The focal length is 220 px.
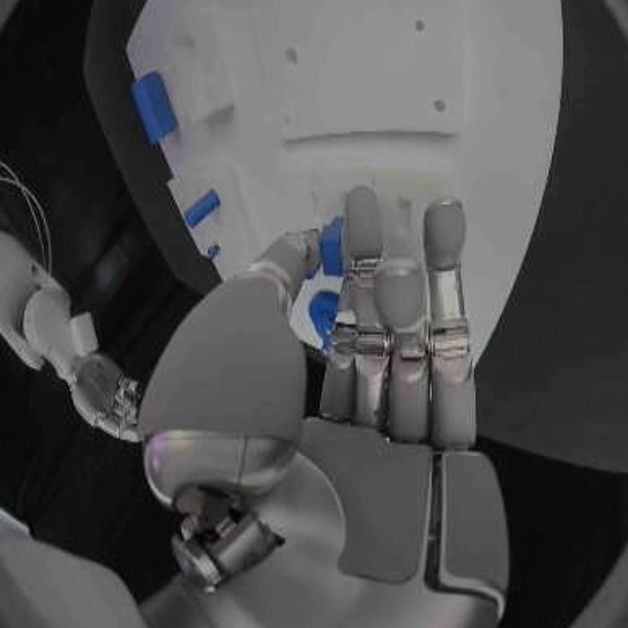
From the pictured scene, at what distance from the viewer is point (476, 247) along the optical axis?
110mm

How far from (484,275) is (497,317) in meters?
0.033

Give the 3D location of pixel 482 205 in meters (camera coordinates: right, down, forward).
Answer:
(0.094, -0.047, 0.095)

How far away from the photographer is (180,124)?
172 mm

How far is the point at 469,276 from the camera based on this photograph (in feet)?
0.403

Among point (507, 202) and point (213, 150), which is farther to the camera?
point (213, 150)

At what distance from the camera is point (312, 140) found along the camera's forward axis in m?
0.123

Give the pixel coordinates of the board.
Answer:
(409, 51)

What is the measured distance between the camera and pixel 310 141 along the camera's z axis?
12.4 cm

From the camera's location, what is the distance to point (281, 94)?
108mm

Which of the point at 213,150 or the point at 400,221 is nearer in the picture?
the point at 400,221

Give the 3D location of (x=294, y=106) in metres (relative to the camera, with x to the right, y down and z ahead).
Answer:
(-0.012, -0.100, 0.109)

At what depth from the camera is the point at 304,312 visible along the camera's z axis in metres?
0.262

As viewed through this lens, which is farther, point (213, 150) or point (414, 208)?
point (213, 150)

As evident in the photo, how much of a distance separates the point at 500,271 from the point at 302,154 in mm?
144

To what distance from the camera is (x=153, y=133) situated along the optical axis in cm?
15.8

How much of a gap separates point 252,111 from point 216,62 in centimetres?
4.3

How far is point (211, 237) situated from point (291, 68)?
0.667ft
